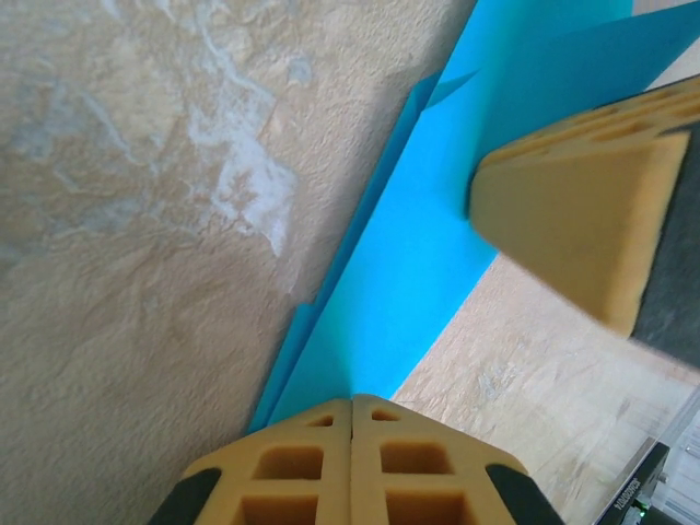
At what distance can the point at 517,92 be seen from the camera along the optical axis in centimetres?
9.5

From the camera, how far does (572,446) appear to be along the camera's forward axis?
8.87 inches

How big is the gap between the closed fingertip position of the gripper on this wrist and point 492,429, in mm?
80

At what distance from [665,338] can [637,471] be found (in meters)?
0.42

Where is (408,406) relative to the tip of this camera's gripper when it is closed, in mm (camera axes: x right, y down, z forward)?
(16, 4, 17)

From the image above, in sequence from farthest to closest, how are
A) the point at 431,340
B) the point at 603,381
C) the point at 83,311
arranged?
1. the point at 603,381
2. the point at 431,340
3. the point at 83,311

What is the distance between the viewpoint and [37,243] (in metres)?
0.05

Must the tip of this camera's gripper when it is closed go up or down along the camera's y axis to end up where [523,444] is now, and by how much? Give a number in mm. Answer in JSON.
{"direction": "down", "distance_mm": 42}

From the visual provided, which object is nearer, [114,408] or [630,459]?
[114,408]

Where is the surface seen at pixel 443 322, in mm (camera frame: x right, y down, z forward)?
(24, 15, 105)

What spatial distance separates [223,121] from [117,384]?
0.04m

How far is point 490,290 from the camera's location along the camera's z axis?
119 mm

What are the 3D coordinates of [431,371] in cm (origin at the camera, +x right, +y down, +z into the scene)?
(2.3, 2.9, 11.3)

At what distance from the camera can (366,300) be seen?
0.09 metres

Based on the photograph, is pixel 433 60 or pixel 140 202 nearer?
pixel 140 202

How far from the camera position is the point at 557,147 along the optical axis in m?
0.08

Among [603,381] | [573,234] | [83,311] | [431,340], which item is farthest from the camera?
[603,381]

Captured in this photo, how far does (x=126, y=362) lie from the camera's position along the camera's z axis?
0.06 metres

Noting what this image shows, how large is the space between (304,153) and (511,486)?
0.06m

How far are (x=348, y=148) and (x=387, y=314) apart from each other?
36mm

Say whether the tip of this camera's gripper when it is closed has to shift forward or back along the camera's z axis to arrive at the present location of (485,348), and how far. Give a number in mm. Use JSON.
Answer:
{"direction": "forward", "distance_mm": 34}

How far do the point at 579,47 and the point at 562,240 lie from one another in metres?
0.05

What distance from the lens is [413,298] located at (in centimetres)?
9.5

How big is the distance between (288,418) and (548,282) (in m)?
0.06

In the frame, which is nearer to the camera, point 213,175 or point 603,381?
point 213,175

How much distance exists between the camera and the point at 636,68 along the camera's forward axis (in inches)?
3.86

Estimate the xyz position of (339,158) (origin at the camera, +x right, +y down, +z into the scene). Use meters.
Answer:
(-0.001, -0.017, 0.073)
